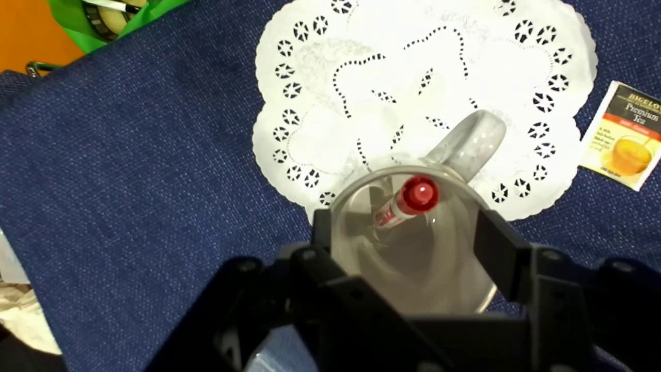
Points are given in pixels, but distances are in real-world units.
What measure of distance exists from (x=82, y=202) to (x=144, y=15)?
0.594 metres

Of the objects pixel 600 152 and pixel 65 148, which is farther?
pixel 65 148

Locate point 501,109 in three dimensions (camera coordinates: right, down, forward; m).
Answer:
(0.124, -0.057, 0.279)

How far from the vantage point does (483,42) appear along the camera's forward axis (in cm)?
27.4

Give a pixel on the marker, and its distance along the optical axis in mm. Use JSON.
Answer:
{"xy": [406, 204], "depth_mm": 181}

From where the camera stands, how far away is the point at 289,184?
0.303m

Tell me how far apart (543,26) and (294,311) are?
262 millimetres

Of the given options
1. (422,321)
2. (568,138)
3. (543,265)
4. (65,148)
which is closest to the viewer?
(422,321)

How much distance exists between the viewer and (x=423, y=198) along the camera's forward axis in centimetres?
17.5

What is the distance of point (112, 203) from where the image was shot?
1.058 ft

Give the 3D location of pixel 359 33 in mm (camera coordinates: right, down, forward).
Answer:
(19, -115, 285)

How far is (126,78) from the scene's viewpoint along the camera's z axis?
0.306 metres

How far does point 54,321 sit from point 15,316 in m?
0.229

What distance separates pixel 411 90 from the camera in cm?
28.7

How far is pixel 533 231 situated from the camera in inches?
11.50

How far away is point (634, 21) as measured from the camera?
0.881 feet

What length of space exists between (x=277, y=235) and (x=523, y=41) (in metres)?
0.235

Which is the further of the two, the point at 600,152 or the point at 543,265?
the point at 600,152
